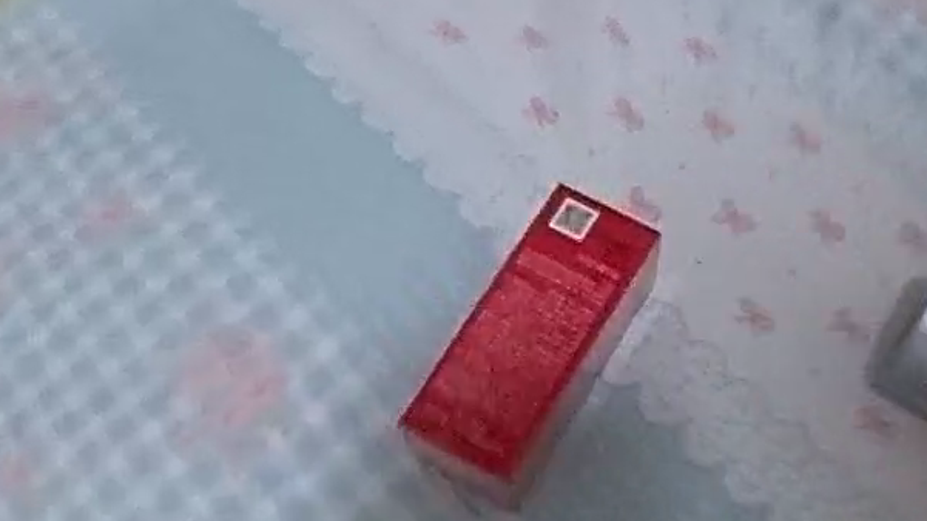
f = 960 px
(1) How big is the red box along its longest side?
Solution: approx. 10.7 cm
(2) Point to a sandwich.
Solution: I can't see the sandwich here.
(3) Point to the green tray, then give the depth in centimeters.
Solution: I don't see any green tray in this image.
